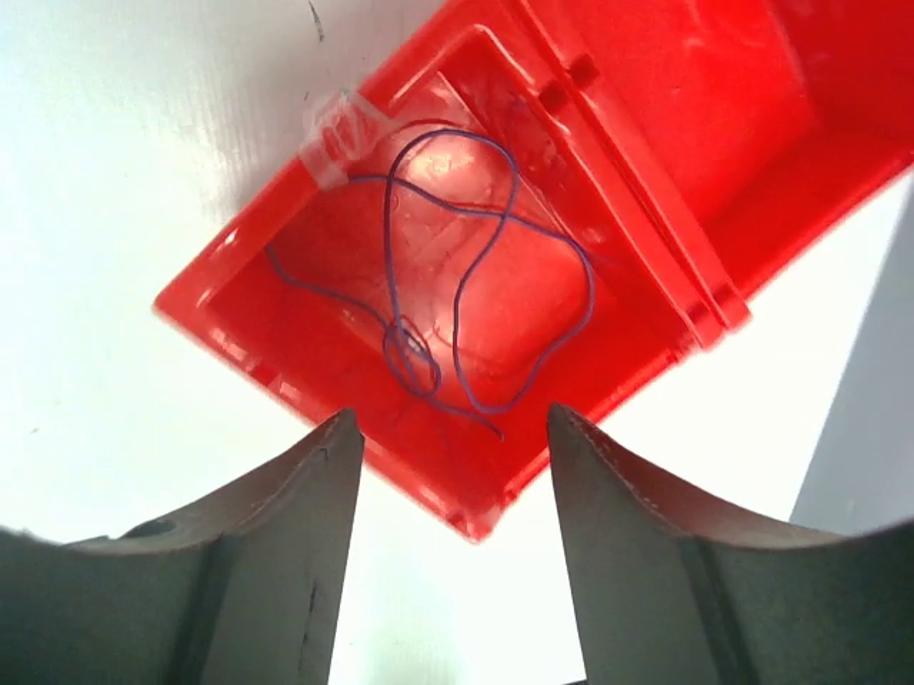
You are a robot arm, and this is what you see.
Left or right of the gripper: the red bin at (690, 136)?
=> right
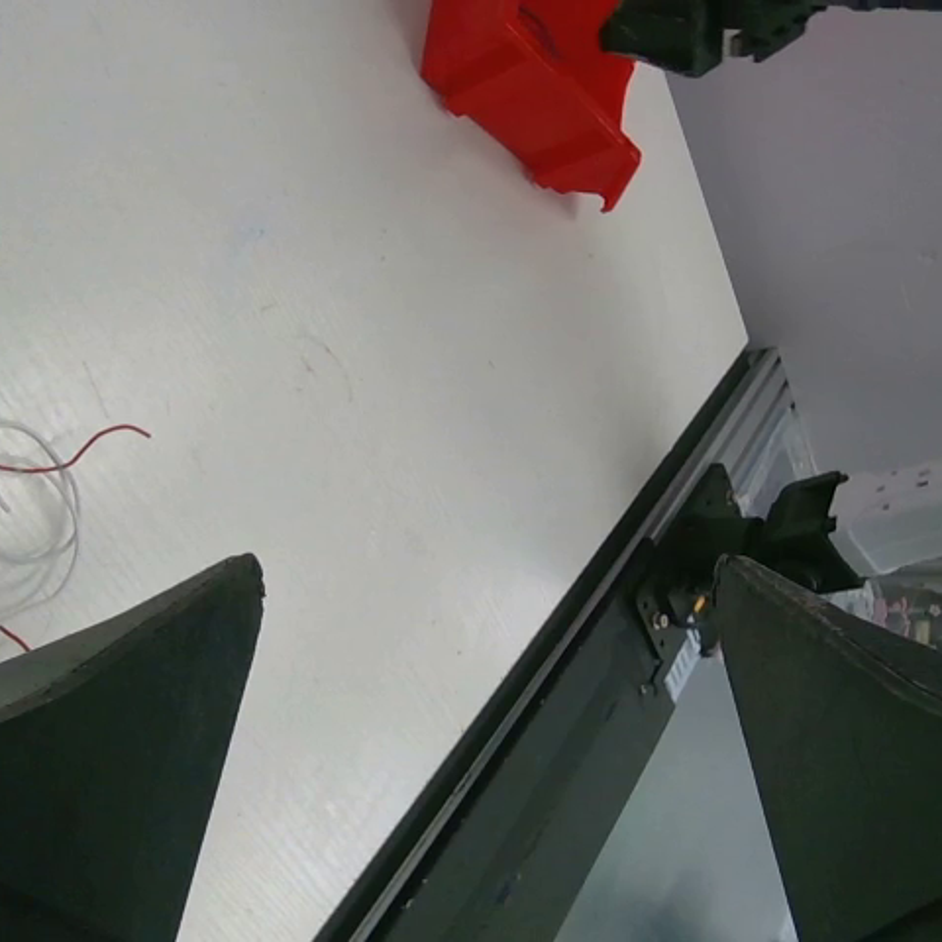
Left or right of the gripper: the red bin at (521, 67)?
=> right
